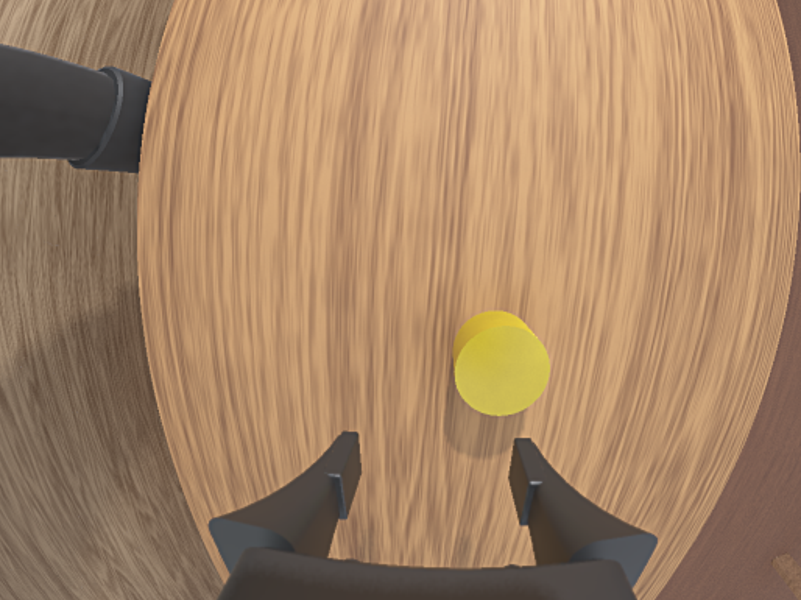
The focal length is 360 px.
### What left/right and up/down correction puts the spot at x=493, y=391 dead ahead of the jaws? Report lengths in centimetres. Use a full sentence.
Lining up the fingers on the spot at x=493, y=391 means moving them 3.0 cm to the right and 0.2 cm up.

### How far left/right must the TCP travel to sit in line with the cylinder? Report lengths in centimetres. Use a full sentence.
The arm's lateral step to align the jaws with the cylinder is 3.3 cm to the right.

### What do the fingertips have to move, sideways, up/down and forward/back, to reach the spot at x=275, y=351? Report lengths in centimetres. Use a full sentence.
Reaching the spot at x=275, y=351 means the fingers travel 11.1 cm to the left, 1.3 cm up and 9.6 cm forward.

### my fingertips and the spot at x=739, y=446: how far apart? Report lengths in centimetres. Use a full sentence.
Right now, the spot at x=739, y=446 is 31.6 cm from the gripper tips.

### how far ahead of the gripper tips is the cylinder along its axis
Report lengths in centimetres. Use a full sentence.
Looking down the gripper's axis, the fingertips are behind the cylinder by 5.9 cm.

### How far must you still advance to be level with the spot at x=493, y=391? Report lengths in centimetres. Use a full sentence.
Projected onto the approach axis, the distance from the fingertips to the spot at x=493, y=391 comes to 6.0 cm.

